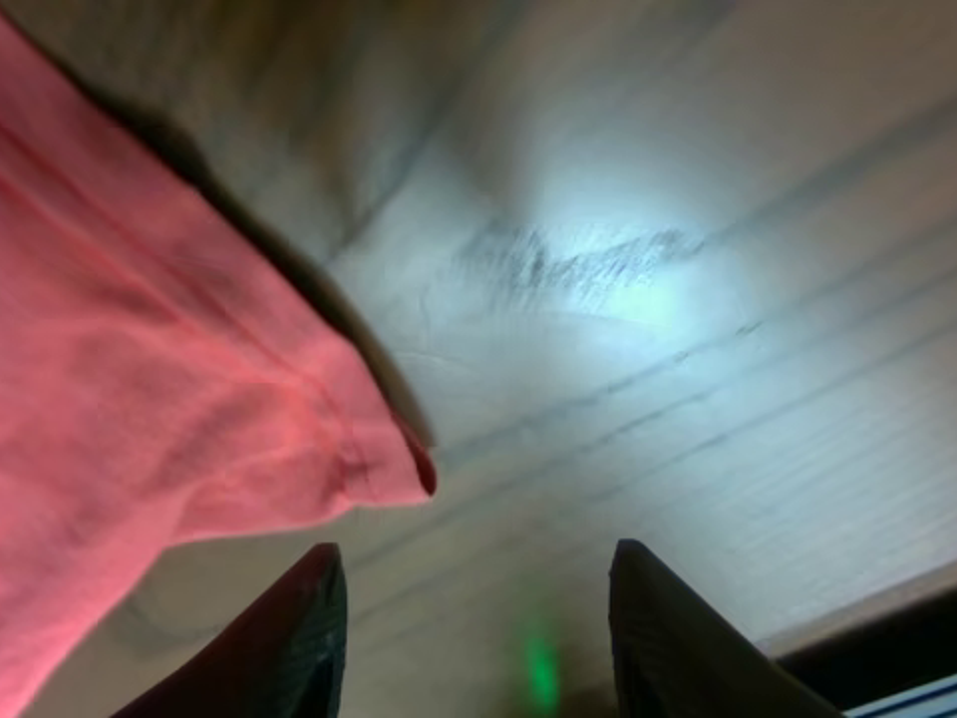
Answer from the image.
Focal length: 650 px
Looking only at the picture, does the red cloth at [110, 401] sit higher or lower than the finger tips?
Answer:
higher
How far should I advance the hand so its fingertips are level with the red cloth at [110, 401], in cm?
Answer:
4.8 centimeters
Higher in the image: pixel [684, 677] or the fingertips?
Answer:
the fingertips
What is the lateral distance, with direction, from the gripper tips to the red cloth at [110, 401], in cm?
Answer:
left 7.8 centimeters
